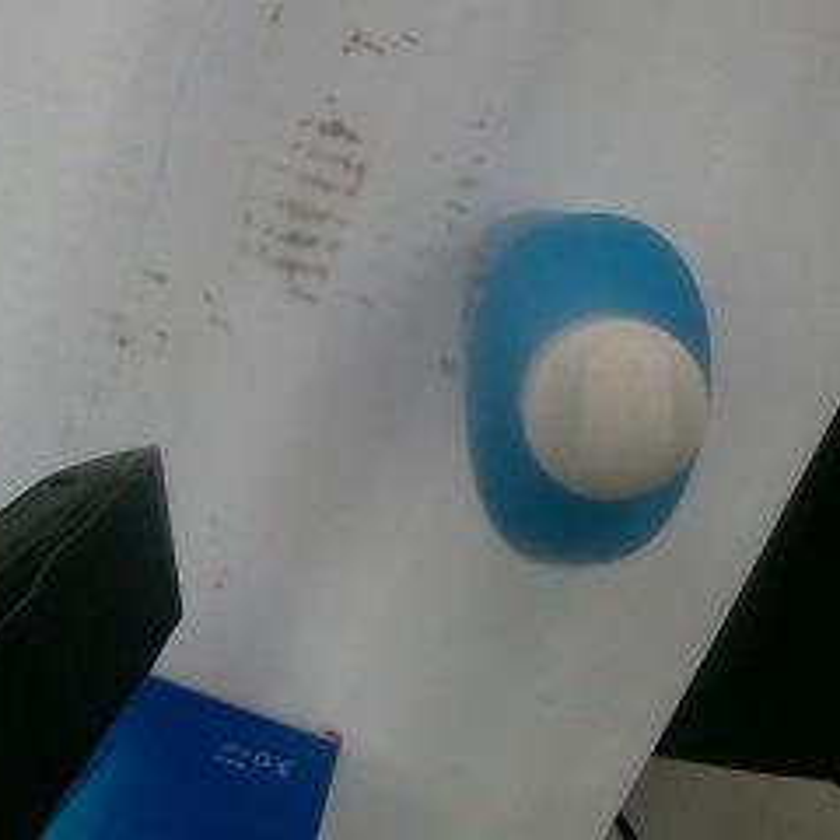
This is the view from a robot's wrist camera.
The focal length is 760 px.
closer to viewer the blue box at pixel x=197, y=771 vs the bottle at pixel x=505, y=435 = bottle
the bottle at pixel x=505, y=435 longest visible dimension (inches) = 3.0
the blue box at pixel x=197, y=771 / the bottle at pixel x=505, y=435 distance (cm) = 24.7
